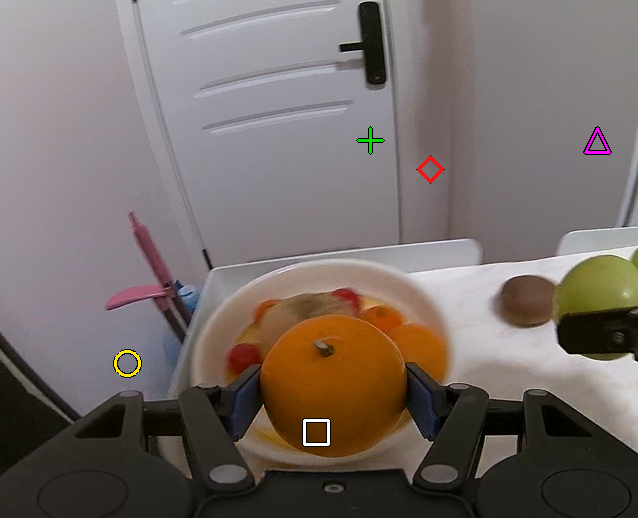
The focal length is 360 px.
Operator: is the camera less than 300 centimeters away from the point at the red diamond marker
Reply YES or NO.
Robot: YES.
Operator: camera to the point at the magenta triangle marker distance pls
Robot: Approx. 40.9 centimeters.
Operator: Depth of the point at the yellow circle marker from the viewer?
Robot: Approx. 81.9 centimeters.
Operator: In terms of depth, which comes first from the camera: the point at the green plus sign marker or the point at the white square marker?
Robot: The point at the white square marker.
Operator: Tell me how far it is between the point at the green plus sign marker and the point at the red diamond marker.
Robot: Approx. 23.4 centimeters.
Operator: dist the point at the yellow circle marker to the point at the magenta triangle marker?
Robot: Approx. 112.2 centimeters.
